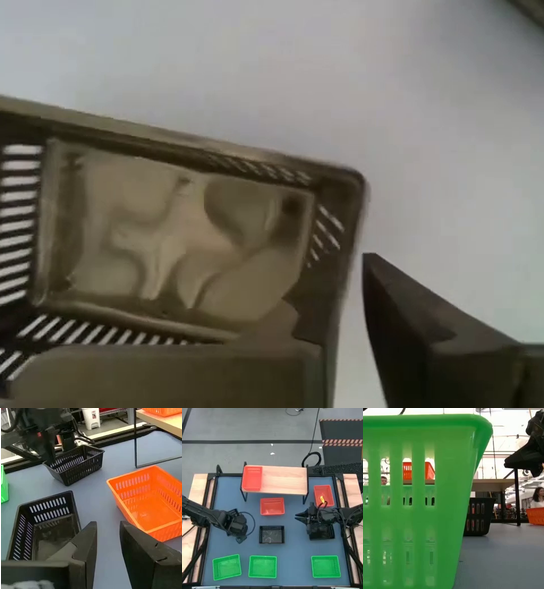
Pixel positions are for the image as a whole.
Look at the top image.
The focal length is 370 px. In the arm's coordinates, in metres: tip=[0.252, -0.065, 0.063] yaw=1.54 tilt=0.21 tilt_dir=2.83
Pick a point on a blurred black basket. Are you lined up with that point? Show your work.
Blurred black basket: at (154, 249)
Going straight down, the gripper lands at: (326, 222)
Error right in the picture ≈ -0.079 m
Error up in the picture ≈ -0.007 m
Picture right, in the arm's axes = (cos(yaw), sin(yaw)) = (cos(1.54), sin(1.54)) = (0.031, 1.000)
Picture up, in the arm's axes = (-sin(yaw), cos(yaw)) = (-1.000, 0.031)
Move = error right × picture right + error up × picture up = -0.079 × (0.031, 1.000) + (-0.007) × (-1.000, 0.031) = (0.005, -0.079) m
Goal = tip + move = (0.252, -0.065) + (0.005, -0.079) = (0.257, -0.144) m
Length of the move = √(0.005² + (-0.079)²) = 0.079 m
Lined up (within 0.02 m)? 0.079 ≥ 0.02, so no
